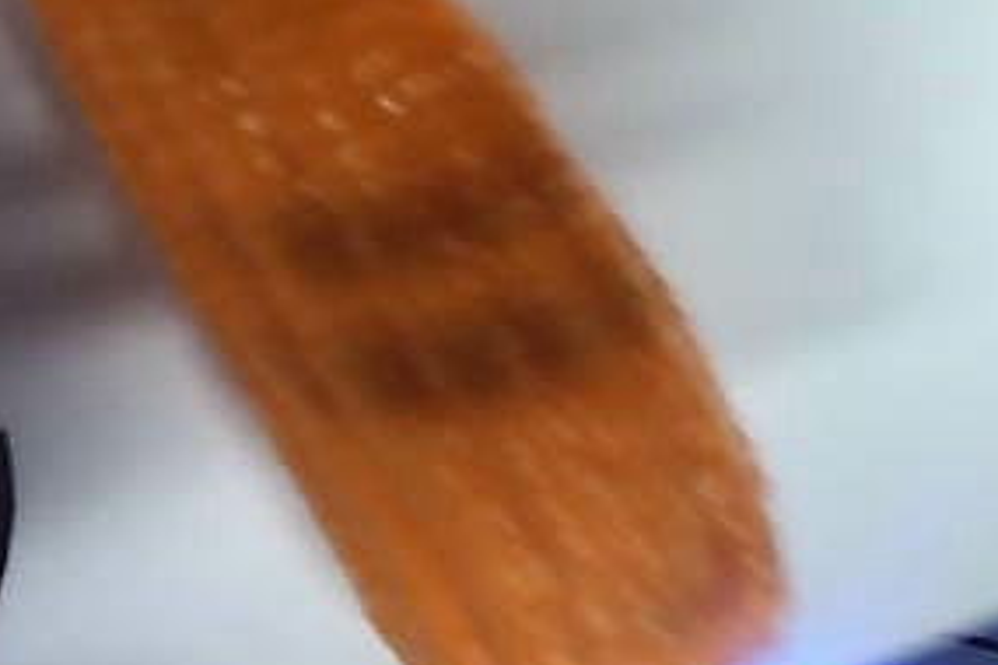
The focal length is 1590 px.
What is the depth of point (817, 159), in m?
0.227
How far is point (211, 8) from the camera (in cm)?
15.8
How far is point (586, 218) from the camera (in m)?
0.169
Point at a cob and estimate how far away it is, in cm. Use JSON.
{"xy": [372, 316], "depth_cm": 15.8}
